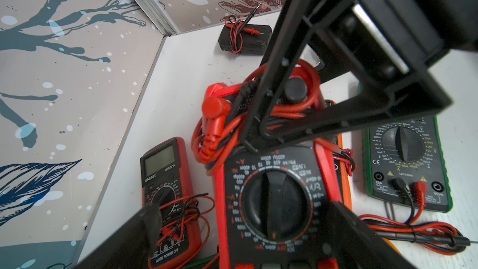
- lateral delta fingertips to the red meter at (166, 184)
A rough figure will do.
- Probably 0.13 meters to the left.
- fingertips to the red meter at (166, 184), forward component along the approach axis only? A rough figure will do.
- Around 0.16 meters forward.
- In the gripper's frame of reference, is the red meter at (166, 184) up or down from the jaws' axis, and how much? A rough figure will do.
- It's 0.16 meters down.
